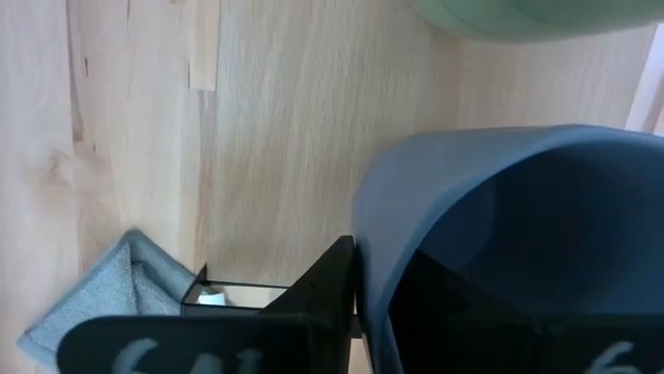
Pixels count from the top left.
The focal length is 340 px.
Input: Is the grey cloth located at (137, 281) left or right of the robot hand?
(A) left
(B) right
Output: (A)
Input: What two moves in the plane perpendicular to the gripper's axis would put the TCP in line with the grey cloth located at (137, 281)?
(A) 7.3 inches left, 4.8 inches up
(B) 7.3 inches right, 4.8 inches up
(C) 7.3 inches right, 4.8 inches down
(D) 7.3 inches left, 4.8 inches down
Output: (D)
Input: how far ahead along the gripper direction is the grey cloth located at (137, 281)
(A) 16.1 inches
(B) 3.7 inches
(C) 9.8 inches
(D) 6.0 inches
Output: (D)
